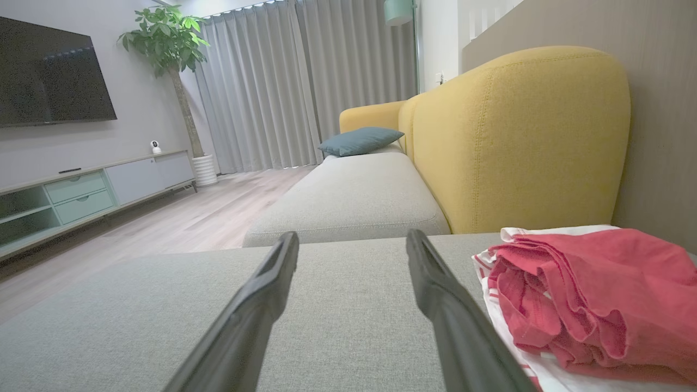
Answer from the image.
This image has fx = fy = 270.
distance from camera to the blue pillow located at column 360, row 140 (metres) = 1.76
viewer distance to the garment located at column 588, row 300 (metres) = 0.18
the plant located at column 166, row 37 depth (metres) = 2.73
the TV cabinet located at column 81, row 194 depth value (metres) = 1.87
